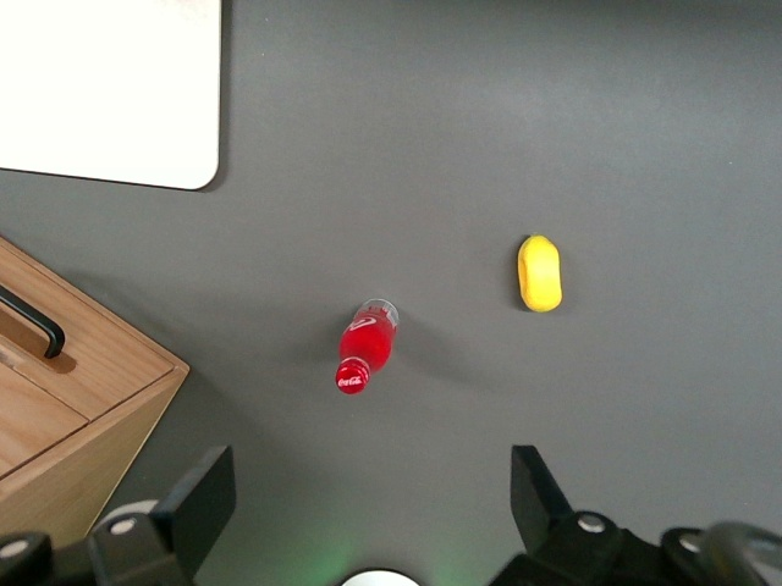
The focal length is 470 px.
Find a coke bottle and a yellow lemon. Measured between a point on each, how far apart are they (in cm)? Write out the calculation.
Coke bottle: at (368, 348), depth ≈ 44.2 cm
Yellow lemon: at (538, 272), depth ≈ 50.2 cm
Difference in the image plane ≈ 19.2 cm
Depth difference = 50.2 - 44.2 = 6.0 cm
Distance = √(difference in the image plane² + depth difference²) = √(19.2² + 6.0²) = 20.1 cm
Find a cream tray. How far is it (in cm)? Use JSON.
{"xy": [111, 92], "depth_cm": 53.8}
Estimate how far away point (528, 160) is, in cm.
52.2
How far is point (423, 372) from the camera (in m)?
0.59
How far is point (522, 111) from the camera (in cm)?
51.1
